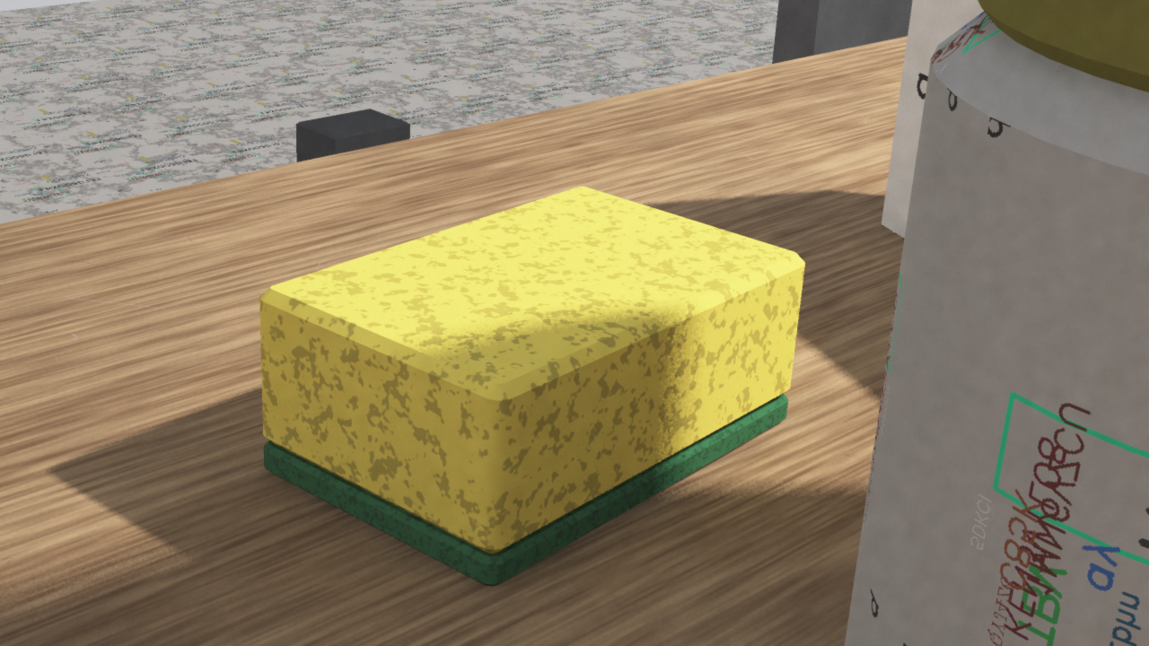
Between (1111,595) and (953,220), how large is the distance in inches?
1.47

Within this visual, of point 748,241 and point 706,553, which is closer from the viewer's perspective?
point 706,553

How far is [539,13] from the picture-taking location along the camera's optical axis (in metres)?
5.146

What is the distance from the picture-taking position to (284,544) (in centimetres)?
27.9

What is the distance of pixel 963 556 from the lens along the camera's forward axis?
5.94 inches

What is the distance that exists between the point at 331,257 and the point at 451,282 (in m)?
0.122

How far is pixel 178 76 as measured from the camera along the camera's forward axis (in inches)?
163.33

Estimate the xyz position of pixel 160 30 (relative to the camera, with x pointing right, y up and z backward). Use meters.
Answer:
(-1.236, 0.875, -4.629)

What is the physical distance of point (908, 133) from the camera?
1.443 ft

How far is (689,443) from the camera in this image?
30.5 cm

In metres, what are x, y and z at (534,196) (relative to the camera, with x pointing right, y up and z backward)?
(-0.012, 0.038, -0.466)

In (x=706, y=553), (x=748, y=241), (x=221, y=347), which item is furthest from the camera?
(x=221, y=347)

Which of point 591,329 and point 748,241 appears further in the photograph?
point 748,241

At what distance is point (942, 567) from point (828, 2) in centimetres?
157.6

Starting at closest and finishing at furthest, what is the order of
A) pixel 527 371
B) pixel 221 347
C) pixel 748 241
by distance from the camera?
pixel 527 371 < pixel 748 241 < pixel 221 347

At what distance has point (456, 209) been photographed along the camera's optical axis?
0.451 metres

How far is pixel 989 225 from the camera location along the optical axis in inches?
5.58

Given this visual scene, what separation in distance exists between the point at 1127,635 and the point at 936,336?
3.3cm

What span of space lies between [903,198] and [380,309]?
212 mm

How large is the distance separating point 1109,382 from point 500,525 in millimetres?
146

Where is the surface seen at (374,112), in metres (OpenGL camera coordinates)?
(-0.321, 0.338, -2.494)

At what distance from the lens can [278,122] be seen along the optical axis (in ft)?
12.481
